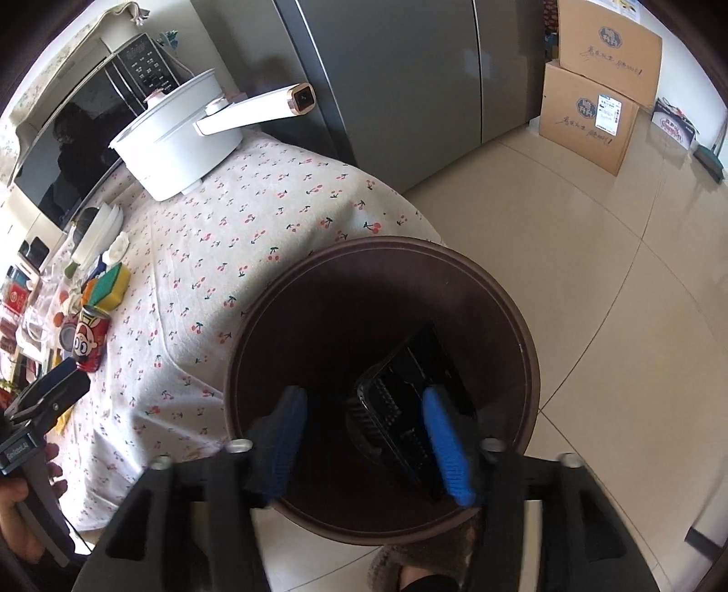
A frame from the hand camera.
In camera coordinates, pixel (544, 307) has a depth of 47.2 cm.
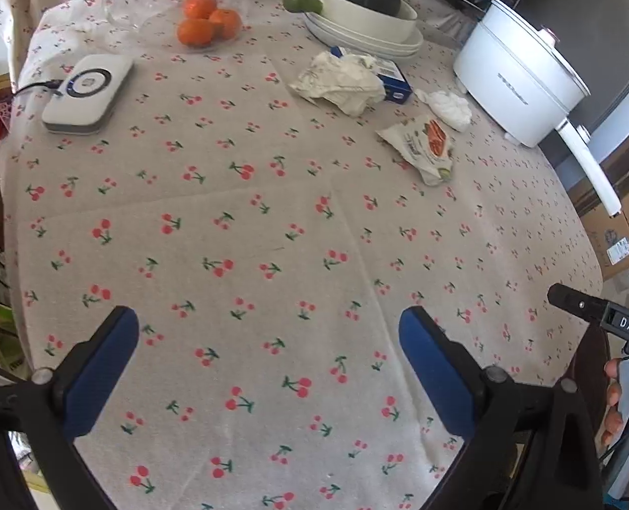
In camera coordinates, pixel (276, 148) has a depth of 23.3 cm.
